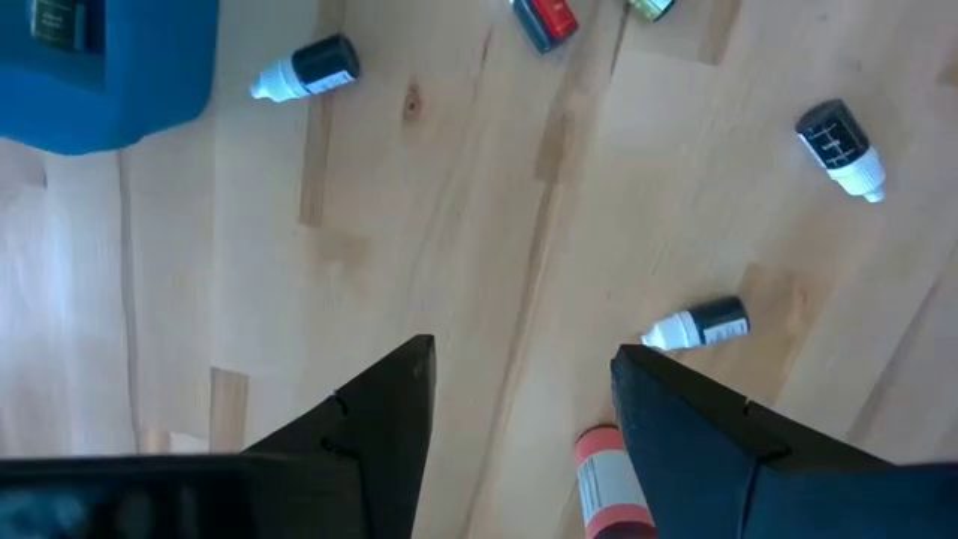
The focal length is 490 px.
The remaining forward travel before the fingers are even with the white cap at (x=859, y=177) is 10.7 centimeters.
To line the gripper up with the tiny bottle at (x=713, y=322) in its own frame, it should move 9.7 centimeters right and 4.3 centimeters down.
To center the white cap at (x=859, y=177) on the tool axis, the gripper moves 14.7 centimeters right and 2.5 centimeters up.
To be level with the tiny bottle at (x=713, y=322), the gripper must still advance 10.8 centimeters.
